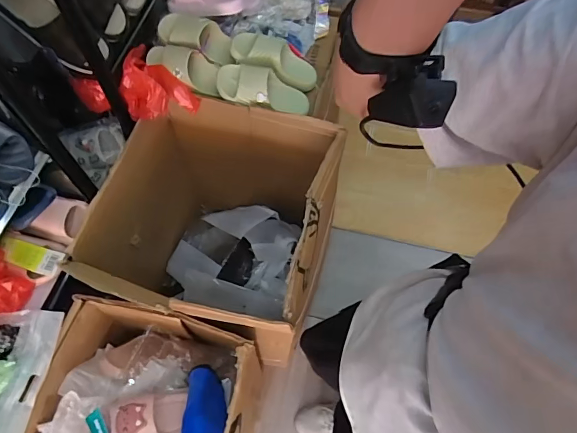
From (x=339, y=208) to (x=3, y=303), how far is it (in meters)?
1.28

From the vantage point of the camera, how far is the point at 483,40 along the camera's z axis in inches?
12.25

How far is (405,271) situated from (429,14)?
1.60 metres

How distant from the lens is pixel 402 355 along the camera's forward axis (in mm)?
479

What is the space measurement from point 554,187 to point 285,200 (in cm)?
115.6

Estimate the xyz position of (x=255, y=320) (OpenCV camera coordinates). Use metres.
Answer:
(-0.062, 0.194, 0.733)

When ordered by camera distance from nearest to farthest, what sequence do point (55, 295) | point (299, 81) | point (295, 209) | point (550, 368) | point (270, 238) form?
point (550, 368) → point (55, 295) → point (299, 81) → point (270, 238) → point (295, 209)

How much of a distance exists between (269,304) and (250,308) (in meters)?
0.06

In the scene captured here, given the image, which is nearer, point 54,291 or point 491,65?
point 491,65

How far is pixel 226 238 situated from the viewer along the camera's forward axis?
136.0cm

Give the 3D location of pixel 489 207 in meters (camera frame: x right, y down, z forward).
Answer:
(0.856, -0.038, 1.674)

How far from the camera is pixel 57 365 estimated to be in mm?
860

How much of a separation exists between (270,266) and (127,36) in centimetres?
71.3

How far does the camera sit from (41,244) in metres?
0.91

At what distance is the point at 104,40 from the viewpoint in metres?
0.89

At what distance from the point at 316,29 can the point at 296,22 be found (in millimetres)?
71

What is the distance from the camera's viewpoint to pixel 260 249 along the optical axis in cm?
114.9

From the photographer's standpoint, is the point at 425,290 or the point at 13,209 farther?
the point at 13,209

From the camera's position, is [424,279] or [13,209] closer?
[424,279]

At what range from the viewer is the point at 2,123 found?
714 millimetres

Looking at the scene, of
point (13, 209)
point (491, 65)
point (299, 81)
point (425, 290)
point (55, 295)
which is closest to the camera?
point (491, 65)

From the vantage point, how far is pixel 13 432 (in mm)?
768

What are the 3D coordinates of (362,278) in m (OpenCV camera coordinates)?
(0.319, 0.266, 1.689)
